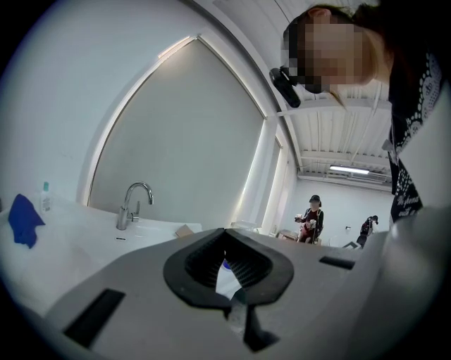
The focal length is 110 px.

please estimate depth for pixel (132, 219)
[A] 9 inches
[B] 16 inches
B
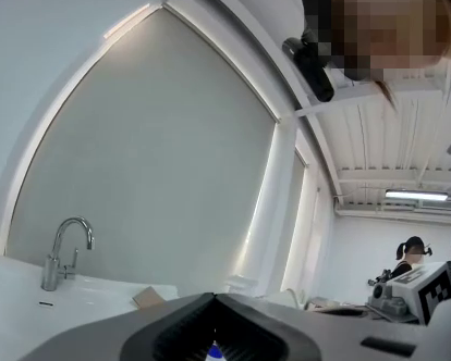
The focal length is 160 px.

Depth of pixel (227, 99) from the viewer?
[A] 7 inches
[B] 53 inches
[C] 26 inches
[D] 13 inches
B
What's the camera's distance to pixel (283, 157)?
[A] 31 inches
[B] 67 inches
B
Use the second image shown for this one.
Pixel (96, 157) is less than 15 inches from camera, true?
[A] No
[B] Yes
A
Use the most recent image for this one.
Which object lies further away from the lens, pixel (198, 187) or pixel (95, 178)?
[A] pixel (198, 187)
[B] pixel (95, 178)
A
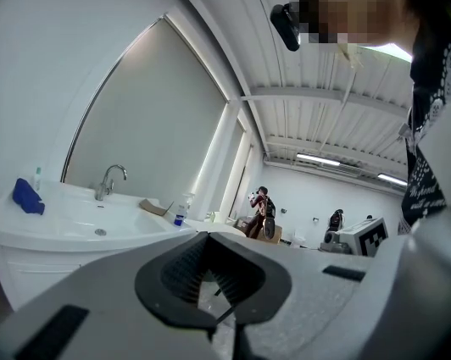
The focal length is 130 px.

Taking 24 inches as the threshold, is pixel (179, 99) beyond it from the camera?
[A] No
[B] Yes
B
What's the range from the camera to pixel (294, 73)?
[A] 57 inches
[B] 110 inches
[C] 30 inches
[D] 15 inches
A
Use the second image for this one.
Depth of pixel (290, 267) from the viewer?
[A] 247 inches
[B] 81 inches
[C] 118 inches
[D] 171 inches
B
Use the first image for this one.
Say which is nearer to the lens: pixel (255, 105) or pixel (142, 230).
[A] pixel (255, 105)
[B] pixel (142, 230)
B
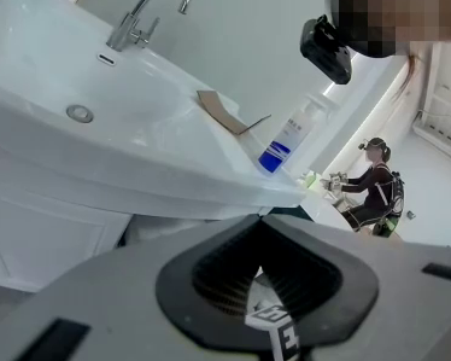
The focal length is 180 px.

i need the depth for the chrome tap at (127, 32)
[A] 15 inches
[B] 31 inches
A
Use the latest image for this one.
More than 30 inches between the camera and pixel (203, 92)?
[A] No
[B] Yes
A
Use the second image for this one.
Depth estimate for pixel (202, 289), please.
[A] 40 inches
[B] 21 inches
A
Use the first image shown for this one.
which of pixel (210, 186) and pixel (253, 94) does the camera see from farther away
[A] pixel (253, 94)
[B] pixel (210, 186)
A
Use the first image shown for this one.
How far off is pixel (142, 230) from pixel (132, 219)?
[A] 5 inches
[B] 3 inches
B
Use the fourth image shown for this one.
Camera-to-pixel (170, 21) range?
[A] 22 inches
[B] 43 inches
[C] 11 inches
A
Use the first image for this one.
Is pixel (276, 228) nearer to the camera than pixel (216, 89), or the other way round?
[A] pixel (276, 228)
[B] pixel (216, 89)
B
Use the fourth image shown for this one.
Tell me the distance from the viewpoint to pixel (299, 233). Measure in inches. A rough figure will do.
3 inches.
